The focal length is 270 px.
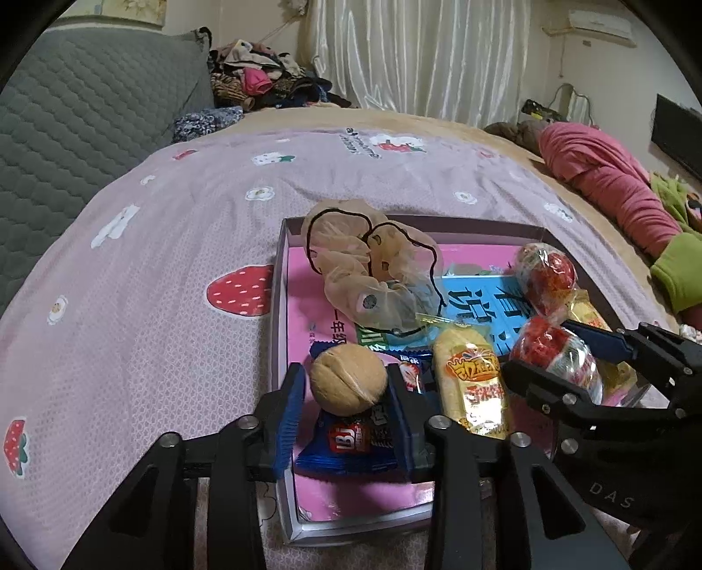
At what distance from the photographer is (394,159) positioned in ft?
1.401

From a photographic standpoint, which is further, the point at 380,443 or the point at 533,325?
the point at 533,325

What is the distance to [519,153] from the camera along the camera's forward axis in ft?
2.654

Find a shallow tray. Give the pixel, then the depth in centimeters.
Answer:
(277, 307), 16.4 centimeters

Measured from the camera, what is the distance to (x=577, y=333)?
128 mm

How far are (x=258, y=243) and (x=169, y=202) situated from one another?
185 mm

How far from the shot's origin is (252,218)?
264mm

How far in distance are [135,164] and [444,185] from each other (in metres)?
0.795

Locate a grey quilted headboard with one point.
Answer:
(88, 127)

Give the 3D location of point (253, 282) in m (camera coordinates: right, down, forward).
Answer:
(-0.074, -0.014, 0.208)

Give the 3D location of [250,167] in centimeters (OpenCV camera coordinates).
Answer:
(-15.0, -20.7, 36.8)

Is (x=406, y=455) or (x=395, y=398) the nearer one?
(x=406, y=455)

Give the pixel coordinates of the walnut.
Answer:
(349, 386)

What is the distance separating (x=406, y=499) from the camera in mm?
108

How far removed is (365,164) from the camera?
393 millimetres

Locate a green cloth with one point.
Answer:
(680,272)

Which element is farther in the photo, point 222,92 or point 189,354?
point 222,92

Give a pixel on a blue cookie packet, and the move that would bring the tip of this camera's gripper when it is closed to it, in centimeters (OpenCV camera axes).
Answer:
[360,443], offset (0.6, 3.0, -1.9)

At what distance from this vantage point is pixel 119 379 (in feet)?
0.431

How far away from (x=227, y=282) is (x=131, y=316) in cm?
8.9

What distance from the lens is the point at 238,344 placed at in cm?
16.8

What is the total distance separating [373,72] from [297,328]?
2.383m
